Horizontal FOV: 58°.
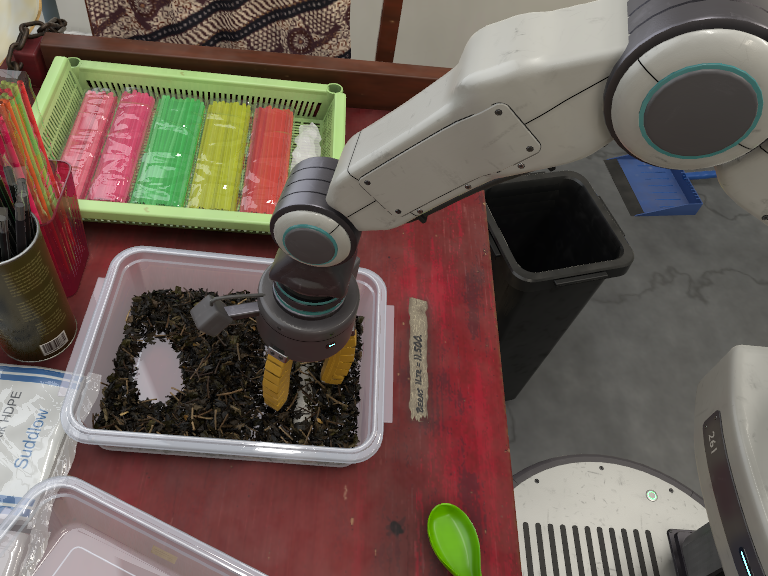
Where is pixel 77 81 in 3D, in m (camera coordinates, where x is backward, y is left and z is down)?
(-0.932, 0.411, -0.277)

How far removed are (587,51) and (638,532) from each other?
1.074 meters

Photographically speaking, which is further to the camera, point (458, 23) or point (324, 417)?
point (458, 23)

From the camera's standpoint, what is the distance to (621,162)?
2.208 m

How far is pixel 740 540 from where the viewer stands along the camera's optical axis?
1.917ft

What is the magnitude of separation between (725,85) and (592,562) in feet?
3.369

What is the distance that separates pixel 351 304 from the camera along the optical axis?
1.955ft

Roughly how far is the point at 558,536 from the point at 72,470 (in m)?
0.841

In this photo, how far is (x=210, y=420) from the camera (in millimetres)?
677

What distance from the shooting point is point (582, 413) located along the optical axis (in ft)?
5.362

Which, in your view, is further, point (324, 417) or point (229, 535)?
point (324, 417)

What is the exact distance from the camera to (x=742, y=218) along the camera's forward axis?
2128 mm

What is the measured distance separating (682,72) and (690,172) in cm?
200.2

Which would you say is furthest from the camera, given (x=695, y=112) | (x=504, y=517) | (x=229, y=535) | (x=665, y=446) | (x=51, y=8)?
(x=665, y=446)

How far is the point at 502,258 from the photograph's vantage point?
1.163m

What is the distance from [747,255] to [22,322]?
1.970 m

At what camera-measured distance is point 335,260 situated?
51.0 centimetres

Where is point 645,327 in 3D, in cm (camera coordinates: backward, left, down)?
(-181.7, -68.3, 10.3)

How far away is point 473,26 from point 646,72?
1.850 meters

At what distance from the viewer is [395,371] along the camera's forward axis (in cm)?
76.2

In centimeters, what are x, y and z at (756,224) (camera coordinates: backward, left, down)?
(-212.0, -113.6, -19.4)

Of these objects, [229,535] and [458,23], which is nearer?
[229,535]

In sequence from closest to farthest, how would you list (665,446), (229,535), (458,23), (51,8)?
1. (229,535)
2. (51,8)
3. (665,446)
4. (458,23)
